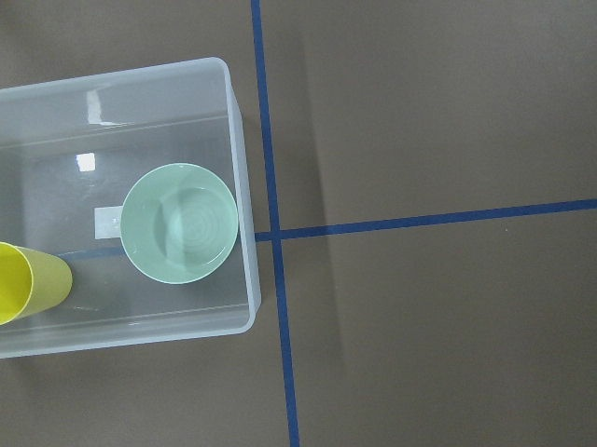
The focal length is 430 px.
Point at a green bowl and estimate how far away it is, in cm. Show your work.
Pixel: (179, 221)
Edge pixels: (179, 163), (179, 283)
Size in pixels = 283 - 163 = 120 px
Actual size: about 12.2 cm
Depth = focal length * actual size / size in pixels = 430 * 12.2 / 120 = 43.7 cm
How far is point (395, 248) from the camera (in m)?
0.46
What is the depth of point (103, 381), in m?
0.46
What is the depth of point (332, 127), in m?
0.48
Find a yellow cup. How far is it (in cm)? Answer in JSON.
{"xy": [35, 278], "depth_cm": 40.4}
